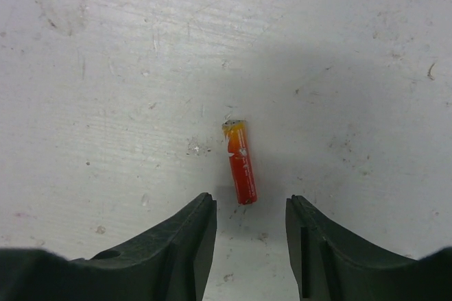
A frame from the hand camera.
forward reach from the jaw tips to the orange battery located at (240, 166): 1.1 centimeters.
